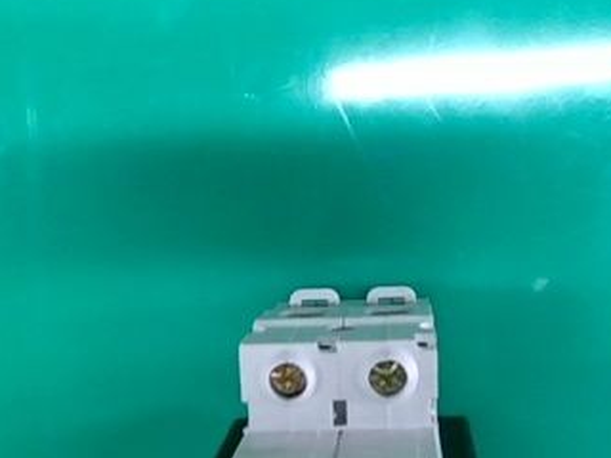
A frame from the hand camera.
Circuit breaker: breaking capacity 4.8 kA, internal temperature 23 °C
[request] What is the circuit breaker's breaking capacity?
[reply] 4.8 kA
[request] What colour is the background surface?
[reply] Green
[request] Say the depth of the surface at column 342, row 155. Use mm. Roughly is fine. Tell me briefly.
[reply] About 175 mm from the camera.
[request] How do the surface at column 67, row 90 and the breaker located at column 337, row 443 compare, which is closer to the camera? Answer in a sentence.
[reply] The breaker located at column 337, row 443 is the nearer one.
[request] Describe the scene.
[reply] A pale circuit breaker with screw terminals sits at the bottom of the view, with dark parts, probably gripper fingers, on either side of it. Behind it is a shiny, lightly scratched green surface with a bright light reflection at the upper right.
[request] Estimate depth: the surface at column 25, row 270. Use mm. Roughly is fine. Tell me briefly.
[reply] Around 190 mm.
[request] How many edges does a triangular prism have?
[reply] Nine
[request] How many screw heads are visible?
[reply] Two
